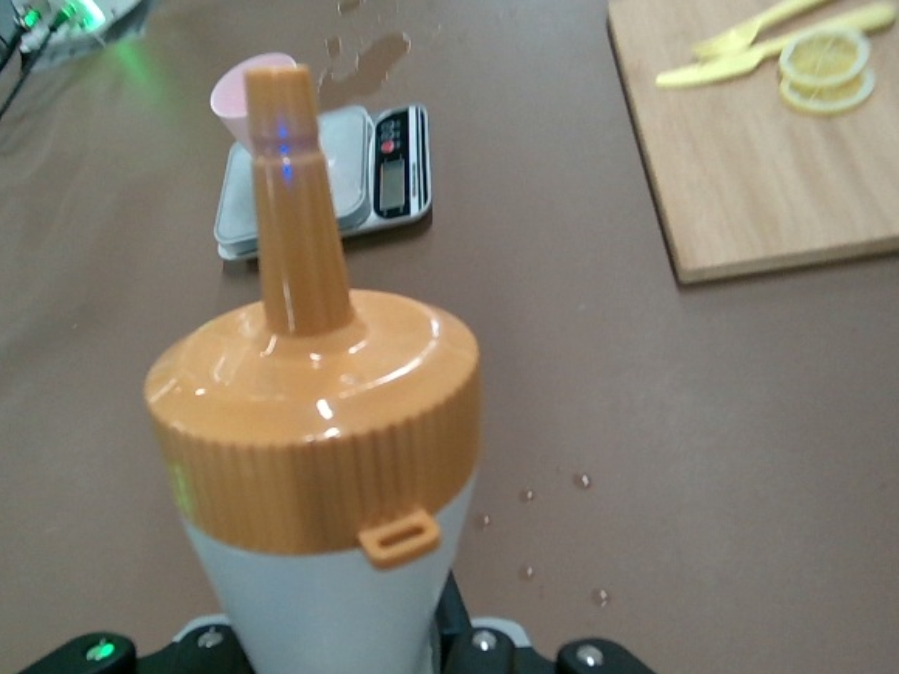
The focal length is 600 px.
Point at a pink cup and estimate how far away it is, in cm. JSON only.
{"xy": [228, 104], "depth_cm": 47.8}
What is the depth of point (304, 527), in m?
0.075
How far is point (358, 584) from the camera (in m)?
0.084
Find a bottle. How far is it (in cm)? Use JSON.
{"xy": [315, 414], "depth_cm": 7.2}
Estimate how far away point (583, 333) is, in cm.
42.7
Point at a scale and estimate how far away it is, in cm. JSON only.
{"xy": [377, 155], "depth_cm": 54.9}
